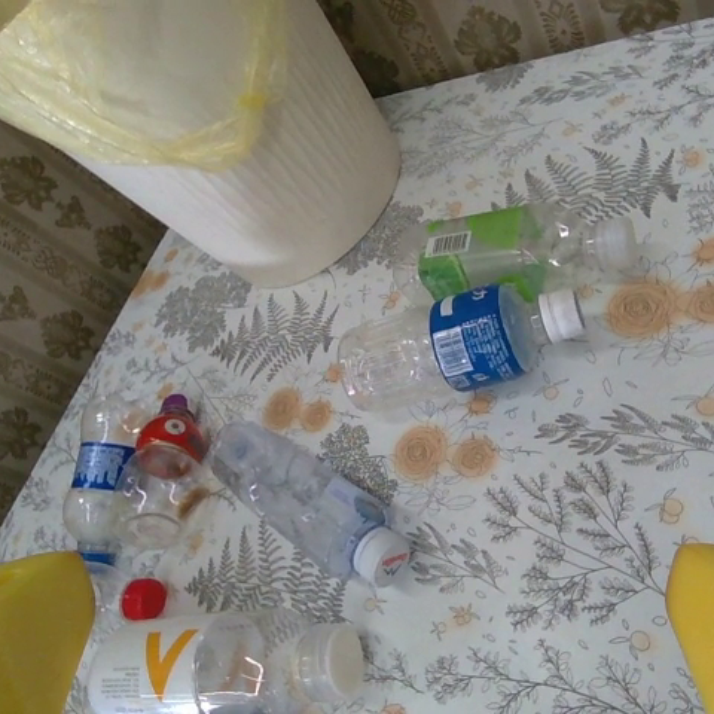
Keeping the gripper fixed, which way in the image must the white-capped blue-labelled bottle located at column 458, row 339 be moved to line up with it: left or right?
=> left
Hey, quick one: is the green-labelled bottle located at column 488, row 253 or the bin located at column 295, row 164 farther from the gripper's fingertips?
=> bin
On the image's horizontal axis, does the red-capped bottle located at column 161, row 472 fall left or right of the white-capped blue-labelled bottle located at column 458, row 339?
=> left
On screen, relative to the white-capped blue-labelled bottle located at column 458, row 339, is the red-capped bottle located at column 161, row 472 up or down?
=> down
